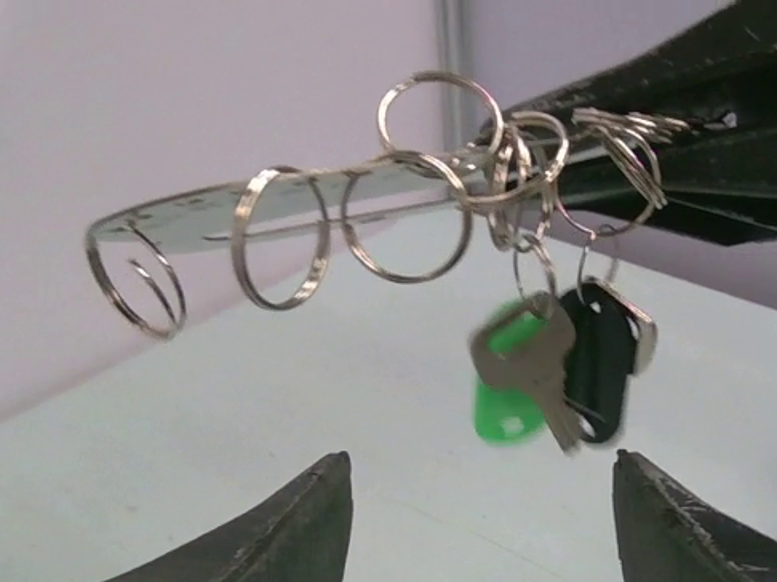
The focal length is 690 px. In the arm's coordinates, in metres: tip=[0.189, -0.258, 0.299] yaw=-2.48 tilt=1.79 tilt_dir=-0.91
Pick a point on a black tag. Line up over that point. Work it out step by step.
Black tag: at (601, 358)
Going straight down, the gripper lands: below the image
Offset right in the image ≈ 0.027 m
Offset up in the image ≈ 0.021 m
Image right, in the arm's axes = (cos(yaw), sin(yaw)) = (cos(-2.48), sin(-2.48)) = (-0.789, -0.614)
Image up, in the arm's axes = (-sin(yaw), cos(yaw)) = (0.614, -0.789)
Move = offset right × image right + offset up × image up = 0.027 × (-0.789, -0.614) + 0.021 × (0.614, -0.789) = (-0.008, -0.033) m
Target = tip + move = (0.189, -0.258) + (-0.008, -0.033) = (0.181, -0.291) m
Length of the move = √((-0.008)² + (-0.033)²) = 0.034 m
Lined up to begin with (within 0.02 m)? 0.034 ≥ 0.02, so no
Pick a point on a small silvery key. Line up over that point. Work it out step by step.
Small silvery key: at (526, 371)
Going straight down, the gripper lands: below the image
Offset right in the image ≈ 0.010 m
Offset up in the image ≈ 0.020 m
Image right, in the arm's axes = (cos(yaw), sin(yaw)) = (cos(-2.48), sin(-2.48)) = (-0.789, -0.614)
Image up, in the arm's axes = (-sin(yaw), cos(yaw)) = (0.614, -0.789)
Move = offset right × image right + offset up × image up = 0.010 × (-0.789, -0.614) + 0.020 × (0.614, -0.789) = (0.004, -0.022) m
Target = tip + move = (0.189, -0.258) + (0.004, -0.022) = (0.193, -0.280) m
Length of the move = √(0.004² + (-0.022)²) = 0.022 m
Lined up to begin with (within 0.02 m)? 0.022 ≥ 0.02, so no
